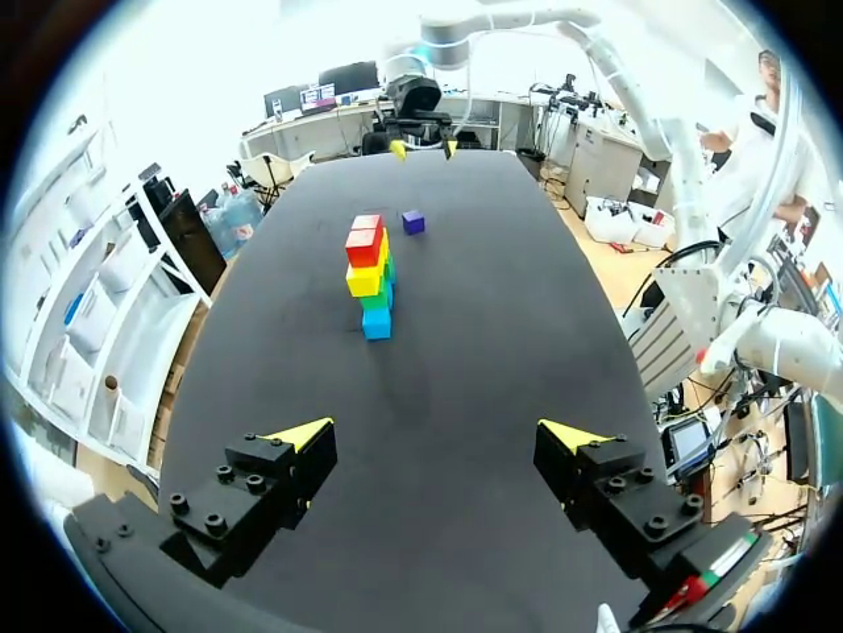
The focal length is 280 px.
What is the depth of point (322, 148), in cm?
251.6
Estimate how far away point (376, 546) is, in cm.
20.4
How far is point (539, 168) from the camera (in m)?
2.172
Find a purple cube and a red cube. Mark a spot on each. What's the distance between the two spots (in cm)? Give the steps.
Purple cube: pixel (414, 220), depth ~ 45.7 cm
Red cube: pixel (364, 243), depth ~ 27.9 cm
Difference across the image ~ 10.1 cm
Depth difference = 45.7 - 27.9 = 17.8 cm
Straight-line distance = sqrt(difference across the image**2 + depth difference**2) = sqrt(10.1**2 + 17.8**2) = 20.5 cm
